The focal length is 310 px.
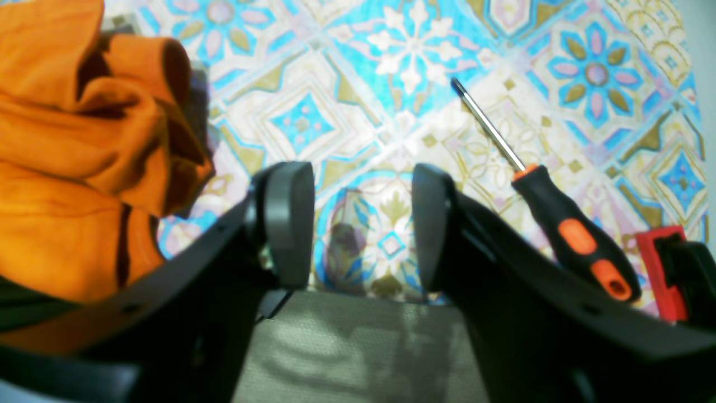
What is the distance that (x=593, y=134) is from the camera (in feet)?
0.661

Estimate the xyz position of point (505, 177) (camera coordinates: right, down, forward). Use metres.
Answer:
(0.094, -0.015, 0.192)

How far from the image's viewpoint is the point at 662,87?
21.2cm

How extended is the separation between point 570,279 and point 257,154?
163mm

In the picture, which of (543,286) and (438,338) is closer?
(543,286)

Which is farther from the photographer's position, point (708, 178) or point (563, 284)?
point (708, 178)

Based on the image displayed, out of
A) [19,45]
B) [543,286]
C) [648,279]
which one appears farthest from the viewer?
[648,279]

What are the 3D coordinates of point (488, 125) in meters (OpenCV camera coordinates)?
(0.083, -0.048, 0.193)

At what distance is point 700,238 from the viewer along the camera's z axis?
0.196m

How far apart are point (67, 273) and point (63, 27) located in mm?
122

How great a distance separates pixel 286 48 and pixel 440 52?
10.1cm

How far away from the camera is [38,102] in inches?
5.71

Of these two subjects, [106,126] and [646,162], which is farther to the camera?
[646,162]

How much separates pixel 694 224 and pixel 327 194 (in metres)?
0.239

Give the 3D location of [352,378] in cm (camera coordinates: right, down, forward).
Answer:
(-0.2, 9.7, 16.8)

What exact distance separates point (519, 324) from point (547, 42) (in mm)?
222

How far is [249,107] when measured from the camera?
0.610ft

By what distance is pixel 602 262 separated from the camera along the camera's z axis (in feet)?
0.532

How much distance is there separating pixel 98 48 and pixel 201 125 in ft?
0.184

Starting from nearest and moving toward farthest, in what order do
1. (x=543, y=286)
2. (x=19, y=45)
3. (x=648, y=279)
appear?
(x=543, y=286)
(x=19, y=45)
(x=648, y=279)

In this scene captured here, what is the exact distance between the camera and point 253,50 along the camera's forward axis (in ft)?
0.629

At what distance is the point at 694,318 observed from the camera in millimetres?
169

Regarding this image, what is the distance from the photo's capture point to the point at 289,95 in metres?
0.189
